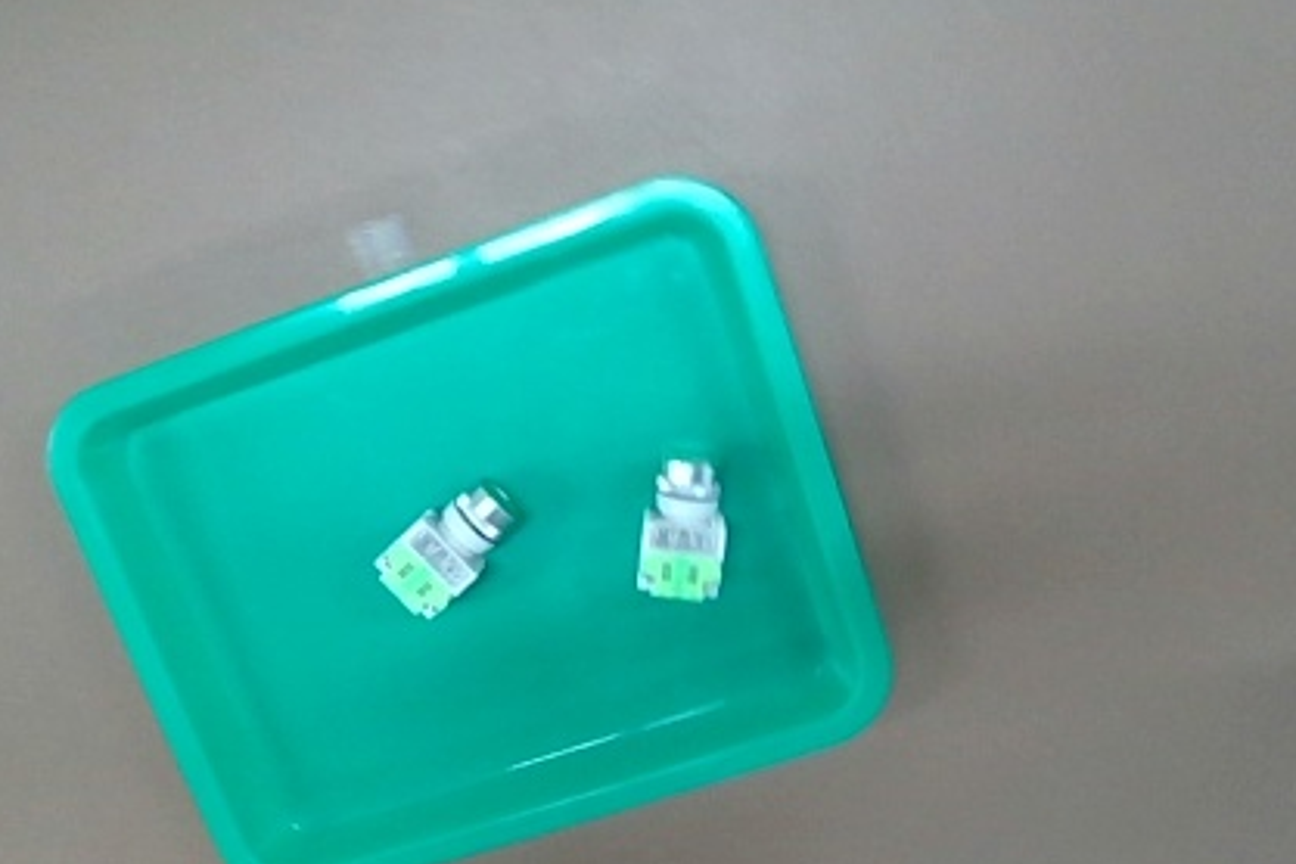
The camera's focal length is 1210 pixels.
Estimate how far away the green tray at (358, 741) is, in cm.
55.2
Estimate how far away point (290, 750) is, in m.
0.597
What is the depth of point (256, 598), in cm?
58.0
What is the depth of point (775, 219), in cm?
53.0
